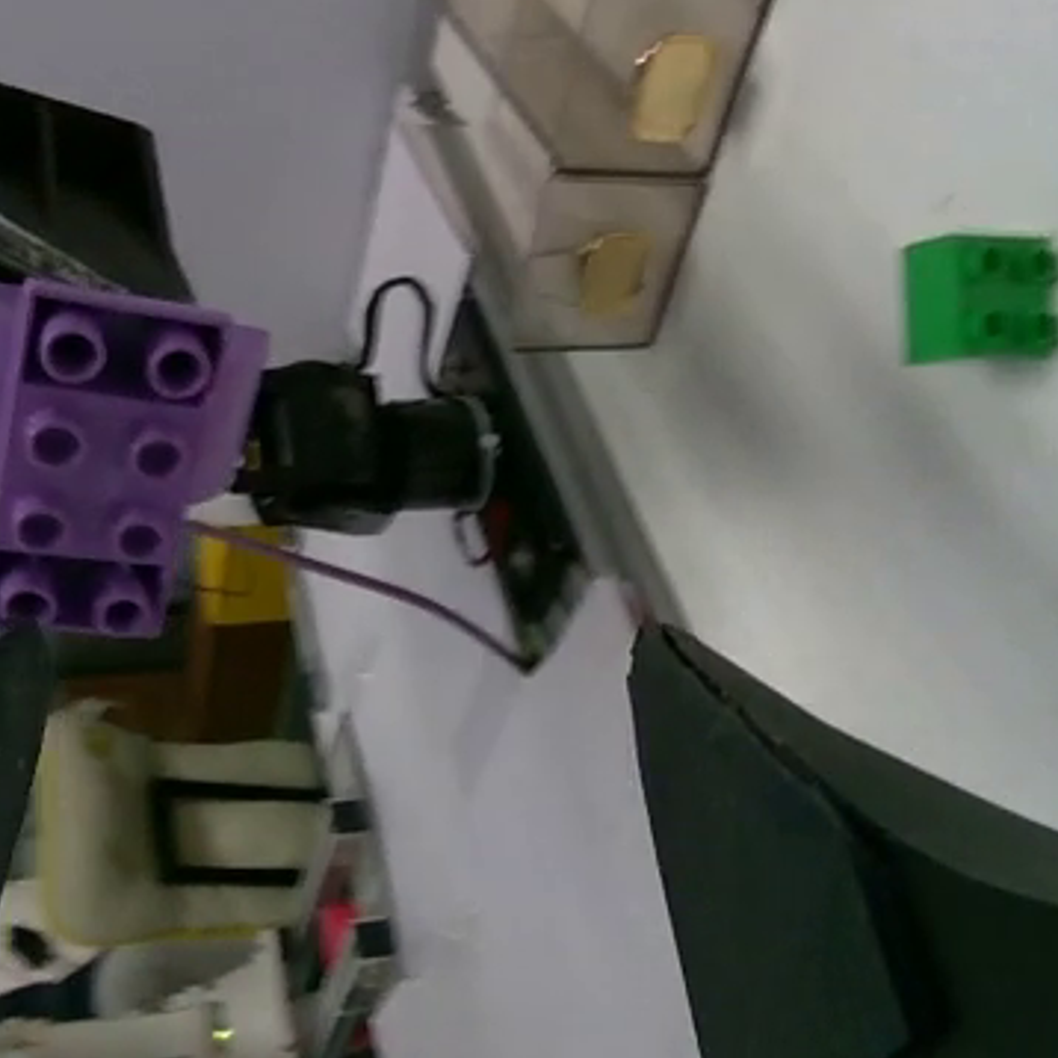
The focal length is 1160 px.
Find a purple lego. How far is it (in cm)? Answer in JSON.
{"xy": [90, 403], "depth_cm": 17.9}
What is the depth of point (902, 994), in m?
0.069
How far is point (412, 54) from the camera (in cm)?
80.0
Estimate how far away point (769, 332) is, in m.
0.418
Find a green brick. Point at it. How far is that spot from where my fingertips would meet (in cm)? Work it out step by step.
Where the fingertips would meet: pixel (341, 637), depth ≈ 14.9 cm
Green brick: pixel (976, 291), depth ≈ 29.1 cm
Forward = object depth - fingertip depth = 29.1 - 14.9 = 14.2 cm
Right of the fingertips ≈ 15.4 cm
Down from the fingertips ≈ -7.2 cm
Straight-line distance = √(forward² + right² + down²) = √(14.2² + 15.4² + (-7.2)²) = 22.2 cm
